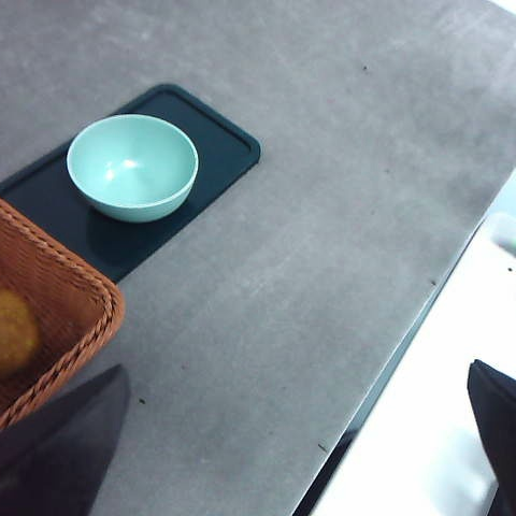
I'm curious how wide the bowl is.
Around 12.4 centimeters.
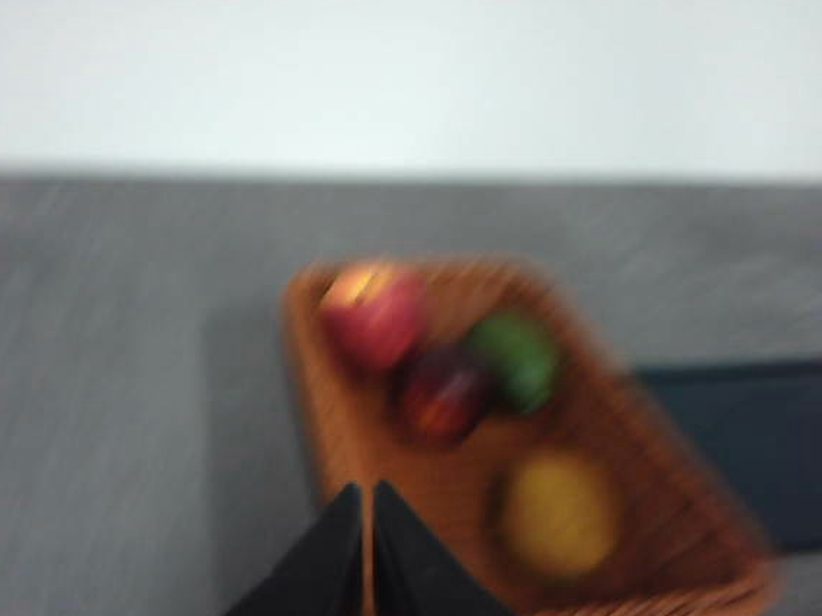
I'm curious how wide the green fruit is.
Around 6.7 centimeters.
